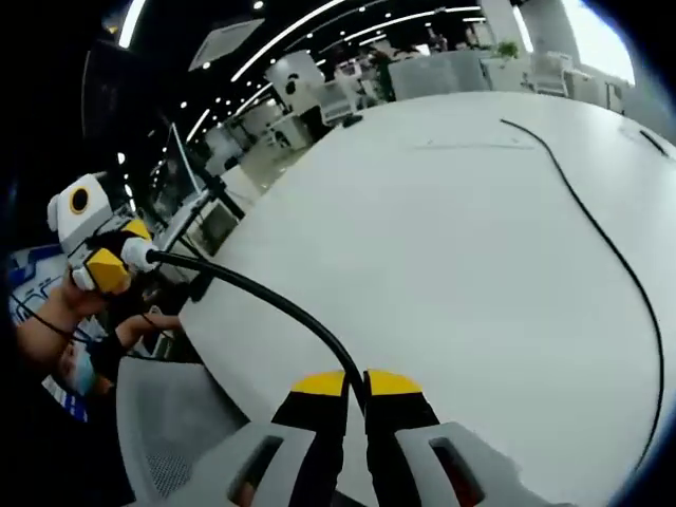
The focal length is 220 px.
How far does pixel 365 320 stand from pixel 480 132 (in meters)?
0.48

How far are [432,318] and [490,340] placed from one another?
0.205 ft

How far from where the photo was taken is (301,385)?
0.08 metres

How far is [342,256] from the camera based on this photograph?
0.32 meters

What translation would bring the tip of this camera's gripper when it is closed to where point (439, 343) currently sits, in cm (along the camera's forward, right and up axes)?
(5.7, 8.1, -1.3)

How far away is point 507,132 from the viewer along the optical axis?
1.119ft

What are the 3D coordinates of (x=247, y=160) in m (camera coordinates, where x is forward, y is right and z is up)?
(4.472, -2.329, 2.381)

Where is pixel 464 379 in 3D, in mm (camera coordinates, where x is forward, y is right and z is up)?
(151, 99, -100)

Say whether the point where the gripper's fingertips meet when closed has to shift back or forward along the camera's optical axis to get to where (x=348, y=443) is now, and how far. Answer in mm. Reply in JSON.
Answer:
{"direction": "forward", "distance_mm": 29}

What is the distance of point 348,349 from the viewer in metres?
0.22

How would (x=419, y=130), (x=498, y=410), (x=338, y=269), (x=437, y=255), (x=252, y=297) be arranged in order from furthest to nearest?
(x=419, y=130)
(x=252, y=297)
(x=338, y=269)
(x=437, y=255)
(x=498, y=410)

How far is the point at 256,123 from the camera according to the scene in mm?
4299

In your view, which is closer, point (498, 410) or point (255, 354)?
point (498, 410)

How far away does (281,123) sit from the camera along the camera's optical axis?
3.34 metres

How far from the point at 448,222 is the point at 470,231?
0.115 ft

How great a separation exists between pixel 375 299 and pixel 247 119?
5.81 m

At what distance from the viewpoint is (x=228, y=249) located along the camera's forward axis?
0.54 m

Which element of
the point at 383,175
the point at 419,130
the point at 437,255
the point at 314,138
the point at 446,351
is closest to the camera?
the point at 446,351

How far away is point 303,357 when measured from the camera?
238mm

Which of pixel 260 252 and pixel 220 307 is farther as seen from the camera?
pixel 260 252

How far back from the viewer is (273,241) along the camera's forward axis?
44.2 centimetres

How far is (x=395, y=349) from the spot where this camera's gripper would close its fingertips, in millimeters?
88

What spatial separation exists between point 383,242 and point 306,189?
0.32m

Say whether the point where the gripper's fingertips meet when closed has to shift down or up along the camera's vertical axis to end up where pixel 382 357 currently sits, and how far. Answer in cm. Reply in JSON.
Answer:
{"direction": "down", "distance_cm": 3.0}

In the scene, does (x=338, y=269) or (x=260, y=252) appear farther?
(x=260, y=252)

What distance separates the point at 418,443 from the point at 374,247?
0.868 ft

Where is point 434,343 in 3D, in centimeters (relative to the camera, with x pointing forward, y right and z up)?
(18.5, 8.0, -7.5)
